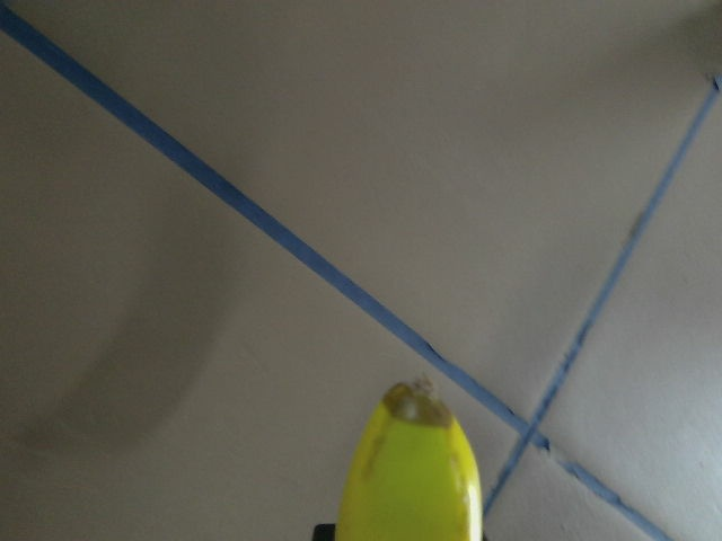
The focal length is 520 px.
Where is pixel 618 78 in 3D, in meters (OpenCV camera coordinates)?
(0.194, -0.148, 0.396)

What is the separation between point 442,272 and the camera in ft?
1.142

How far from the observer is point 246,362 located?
11.84 inches

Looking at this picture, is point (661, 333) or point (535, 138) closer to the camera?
point (535, 138)

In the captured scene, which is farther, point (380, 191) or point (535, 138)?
point (535, 138)

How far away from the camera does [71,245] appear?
0.260 m

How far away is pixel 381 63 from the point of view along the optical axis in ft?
1.042

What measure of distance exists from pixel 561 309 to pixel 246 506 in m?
0.258

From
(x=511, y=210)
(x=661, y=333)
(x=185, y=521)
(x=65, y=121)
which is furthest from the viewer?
(x=661, y=333)

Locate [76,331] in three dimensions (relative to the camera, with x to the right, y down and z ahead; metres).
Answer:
(-0.144, 0.030, 0.265)

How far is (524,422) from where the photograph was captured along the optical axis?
0.388 m

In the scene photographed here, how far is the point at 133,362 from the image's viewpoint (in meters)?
0.277

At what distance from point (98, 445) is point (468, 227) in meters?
0.255

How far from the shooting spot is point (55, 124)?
0.830 ft

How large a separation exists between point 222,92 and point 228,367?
0.497ft

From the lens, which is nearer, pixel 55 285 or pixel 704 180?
pixel 55 285

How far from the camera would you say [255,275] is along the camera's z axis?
0.298 meters

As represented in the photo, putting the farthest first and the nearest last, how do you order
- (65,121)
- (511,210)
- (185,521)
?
(511,210) → (185,521) → (65,121)

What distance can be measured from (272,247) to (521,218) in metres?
0.180

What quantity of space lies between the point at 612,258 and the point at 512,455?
0.170 metres

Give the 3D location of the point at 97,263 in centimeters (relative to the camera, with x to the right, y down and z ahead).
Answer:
(-13.4, -0.5, 26.6)

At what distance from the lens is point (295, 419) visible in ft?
1.035

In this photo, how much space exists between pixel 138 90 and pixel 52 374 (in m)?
0.150
